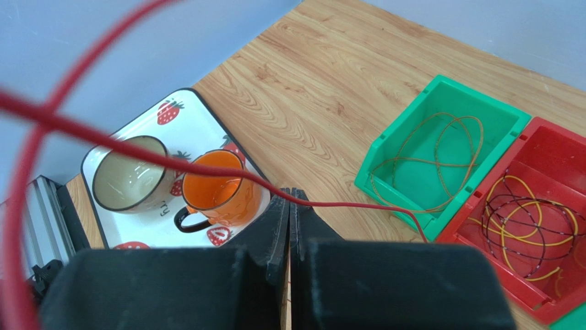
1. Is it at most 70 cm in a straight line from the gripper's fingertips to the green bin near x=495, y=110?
yes
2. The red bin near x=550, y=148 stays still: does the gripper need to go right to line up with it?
yes
